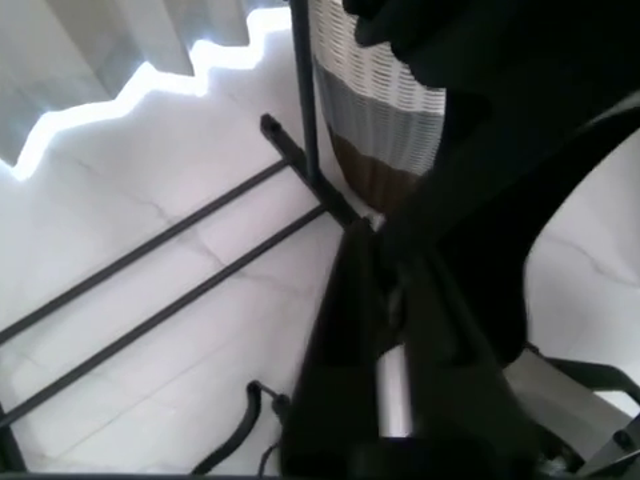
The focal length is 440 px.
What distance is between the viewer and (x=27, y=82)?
36.25 inches

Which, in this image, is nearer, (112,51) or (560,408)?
(560,408)

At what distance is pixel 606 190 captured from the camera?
0.944 metres

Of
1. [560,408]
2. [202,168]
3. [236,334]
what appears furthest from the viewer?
[202,168]

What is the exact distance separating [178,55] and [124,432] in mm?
788

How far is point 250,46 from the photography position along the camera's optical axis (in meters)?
1.089

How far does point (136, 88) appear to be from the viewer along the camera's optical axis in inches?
40.85

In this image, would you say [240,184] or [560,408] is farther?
[240,184]

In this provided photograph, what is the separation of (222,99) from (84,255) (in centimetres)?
45.2

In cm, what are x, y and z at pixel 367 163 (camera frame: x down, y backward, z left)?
(-13.4, -76.8, -8.5)

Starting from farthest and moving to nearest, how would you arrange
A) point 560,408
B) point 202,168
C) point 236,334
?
point 202,168
point 236,334
point 560,408

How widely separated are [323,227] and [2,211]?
2.127 feet

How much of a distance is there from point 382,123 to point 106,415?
645 millimetres

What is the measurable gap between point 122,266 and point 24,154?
0.367 m

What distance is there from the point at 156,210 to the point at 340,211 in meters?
0.375

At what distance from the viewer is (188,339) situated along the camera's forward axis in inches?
31.05

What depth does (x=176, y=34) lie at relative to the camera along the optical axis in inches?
37.67

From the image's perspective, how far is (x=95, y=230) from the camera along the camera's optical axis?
0.888 meters

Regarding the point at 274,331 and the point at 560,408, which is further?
the point at 274,331

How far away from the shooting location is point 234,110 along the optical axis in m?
1.012

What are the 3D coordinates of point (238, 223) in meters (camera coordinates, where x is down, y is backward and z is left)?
(-0.032, -0.891, 0.164)

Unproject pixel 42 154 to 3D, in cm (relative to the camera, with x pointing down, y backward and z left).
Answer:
(-18.4, -96.3, 59.5)

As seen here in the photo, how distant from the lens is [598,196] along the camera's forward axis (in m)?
0.937
